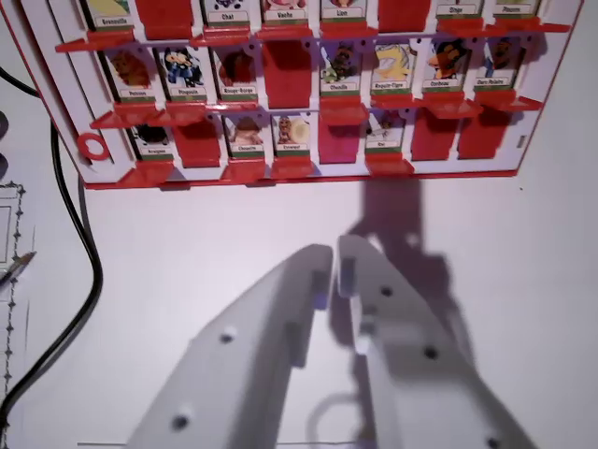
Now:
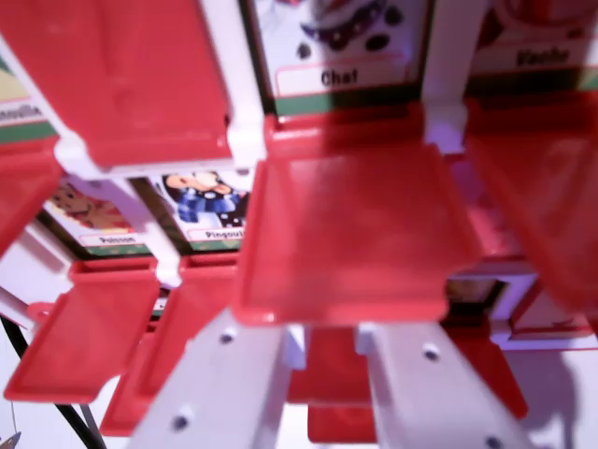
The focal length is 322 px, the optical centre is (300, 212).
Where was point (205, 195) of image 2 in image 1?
[180, 66]
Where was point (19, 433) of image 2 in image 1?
[34, 252]
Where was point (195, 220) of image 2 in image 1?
[175, 81]
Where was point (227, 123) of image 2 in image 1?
[191, 25]
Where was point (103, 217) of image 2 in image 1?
[134, 77]
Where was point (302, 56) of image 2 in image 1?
[216, 8]
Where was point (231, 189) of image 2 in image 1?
[191, 63]
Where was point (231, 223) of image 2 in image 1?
[190, 84]
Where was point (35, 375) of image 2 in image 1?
[102, 124]
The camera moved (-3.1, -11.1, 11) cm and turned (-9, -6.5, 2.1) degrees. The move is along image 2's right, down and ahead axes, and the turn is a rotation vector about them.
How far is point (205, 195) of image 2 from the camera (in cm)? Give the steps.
In image 1: (180, 66)
Lens distortion: small
With the camera's turn undone = (180, 66) rotated by (9, 6.5, -2.1) degrees = (205, 11)
Disparity in y = 11 - 195 = -184 px
Pixels from centre = 11 - 212 = -201 px
Depth = (focal length * move down - pixels from centre * move ahead) / disparity = (322 * (-11.1) - (-201) * 11) / (-184) = (-3574.2 - (-2211)) / (-184) = -1363.2 / (-184) = 7.4 cm
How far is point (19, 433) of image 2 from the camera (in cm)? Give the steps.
In image 1: (34, 252)
Lens distortion: too large to triangulate
Estimated depth: about 15.0 cm
